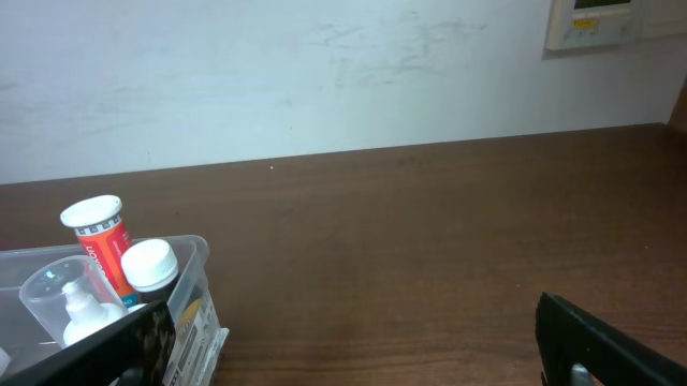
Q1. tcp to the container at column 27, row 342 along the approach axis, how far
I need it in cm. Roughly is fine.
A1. 15 centimeters

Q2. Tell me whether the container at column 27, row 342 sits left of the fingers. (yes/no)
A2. yes

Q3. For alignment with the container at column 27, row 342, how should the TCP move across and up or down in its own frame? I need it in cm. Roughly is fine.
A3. left: 28 centimeters / down: 18 centimeters

